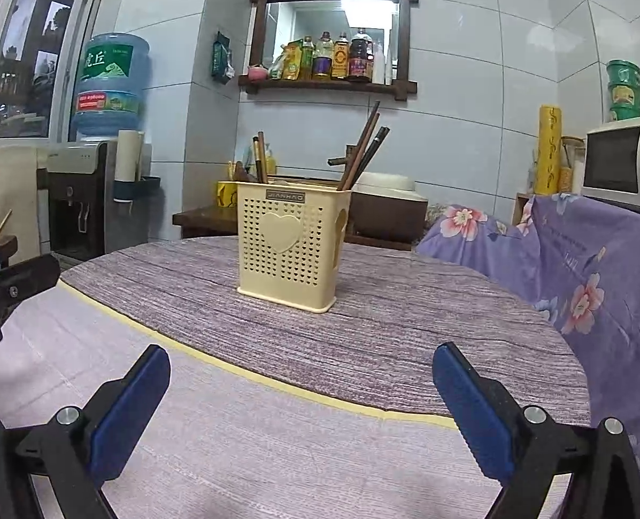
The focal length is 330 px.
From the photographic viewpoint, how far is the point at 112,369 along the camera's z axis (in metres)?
0.239

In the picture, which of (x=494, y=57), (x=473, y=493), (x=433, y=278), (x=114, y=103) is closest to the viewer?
(x=473, y=493)

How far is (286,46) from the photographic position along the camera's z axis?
46.84 inches

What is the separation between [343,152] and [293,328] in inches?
43.78

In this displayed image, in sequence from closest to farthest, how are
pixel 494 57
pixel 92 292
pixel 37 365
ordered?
pixel 37 365 → pixel 92 292 → pixel 494 57

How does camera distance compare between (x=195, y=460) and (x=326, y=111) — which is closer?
(x=195, y=460)

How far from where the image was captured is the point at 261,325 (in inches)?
14.32

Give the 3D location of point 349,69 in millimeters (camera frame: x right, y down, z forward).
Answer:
(125, -749, 1141)

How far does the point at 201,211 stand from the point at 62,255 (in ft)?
1.867

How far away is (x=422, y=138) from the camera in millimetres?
1255

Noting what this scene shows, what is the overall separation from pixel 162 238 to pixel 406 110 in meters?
1.107

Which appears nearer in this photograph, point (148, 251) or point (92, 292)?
point (92, 292)

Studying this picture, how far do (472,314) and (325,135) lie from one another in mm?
1098

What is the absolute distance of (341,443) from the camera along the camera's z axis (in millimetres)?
202

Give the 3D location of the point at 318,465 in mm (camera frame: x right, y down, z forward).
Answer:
(1, 132, 181)

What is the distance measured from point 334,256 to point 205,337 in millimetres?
191

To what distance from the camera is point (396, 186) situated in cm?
87.0

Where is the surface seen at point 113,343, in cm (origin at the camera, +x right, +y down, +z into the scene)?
(-20.7, 8.6, 27.8)

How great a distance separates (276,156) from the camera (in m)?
1.392

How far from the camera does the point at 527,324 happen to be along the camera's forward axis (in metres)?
0.405

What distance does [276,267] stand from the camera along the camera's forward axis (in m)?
0.419

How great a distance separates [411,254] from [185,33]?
110.3 centimetres
